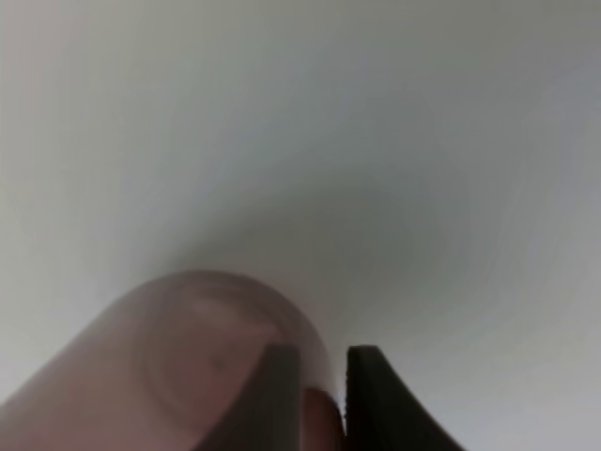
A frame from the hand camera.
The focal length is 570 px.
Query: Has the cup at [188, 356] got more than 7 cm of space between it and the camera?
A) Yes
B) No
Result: A) Yes
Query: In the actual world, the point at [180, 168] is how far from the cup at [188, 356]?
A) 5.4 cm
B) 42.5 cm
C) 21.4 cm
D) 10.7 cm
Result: A) 5.4 cm
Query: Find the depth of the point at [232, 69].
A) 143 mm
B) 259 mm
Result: A) 143 mm
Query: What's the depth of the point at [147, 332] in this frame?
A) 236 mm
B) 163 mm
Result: B) 163 mm
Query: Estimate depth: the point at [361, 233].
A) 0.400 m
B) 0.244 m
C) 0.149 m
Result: C) 0.149 m
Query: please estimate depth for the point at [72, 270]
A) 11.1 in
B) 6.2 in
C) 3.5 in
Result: B) 6.2 in
